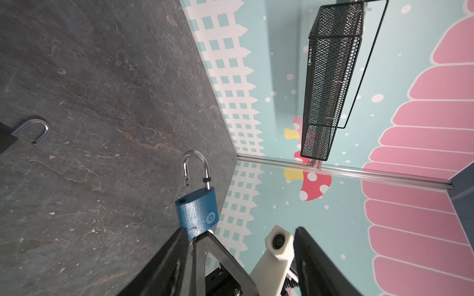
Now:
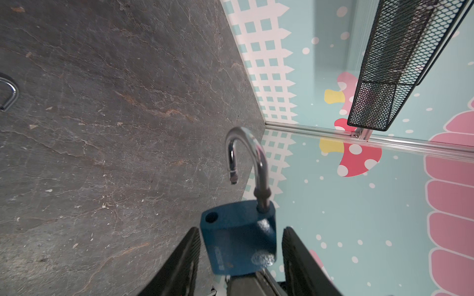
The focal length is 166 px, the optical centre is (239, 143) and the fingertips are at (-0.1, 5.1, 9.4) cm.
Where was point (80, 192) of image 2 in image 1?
[76, 216]
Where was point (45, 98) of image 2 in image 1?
[65, 135]
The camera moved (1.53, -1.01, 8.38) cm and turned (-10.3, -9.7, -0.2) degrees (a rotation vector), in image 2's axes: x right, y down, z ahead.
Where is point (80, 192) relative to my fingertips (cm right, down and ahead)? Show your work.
Same point in image 1: (76, 216)
Lens distortion: small
Corrected for the turn = (76, 216) rotated by (10.3, 9.7, 0.2) degrees = (130, 175)
Disparity in x = 130 - 80 = 50 px
Pixels from centre = 130 - 239 = -109 px
Depth = (focal length * move right - pixels from centre * move ahead) / disparity = (166 * 1.53 - (-109) * 8.38) / 50 = (253.98 - (-913.42)) / 50 = 1167.4 / 50 = 23.3 cm
Right of the camera ~ -22.5 cm
Down from the camera ~ 6.6 cm
Offset = (right, down, depth) - fingertips = (-22.5, 6.6, 23.3) - (-0.1, 5.1, 9.4) = (-22.4, 1.5, 13.9) cm
Between the fingers? no
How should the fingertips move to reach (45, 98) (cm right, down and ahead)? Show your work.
Same point in image 1: (65, 135)
Lens distortion: small
Corrected for the turn = (65, 135) rotated by (10.3, 9.7, 0.2) degrees = (113, 107)
Disparity in x = 113 - 45 = 68 px
Pixels from centre = 113 - 239 = -126 px
Depth = (focal length * move right - pixels from centre * move ahead) / disparity = (166 * 1.53 - (-126) * 8.38) / 68 = (253.98 - (-1055.88)) / 68 = 1309.86 / 68 = 19.3 cm
Right of the camera ~ -22.8 cm
Down from the camera ~ -4.9 cm
Offset = (right, down, depth) - fingertips = (-22.8, -4.9, 19.3) - (-0.1, 5.1, 9.4) = (-22.7, -10.0, 9.9) cm
Between the fingers? no
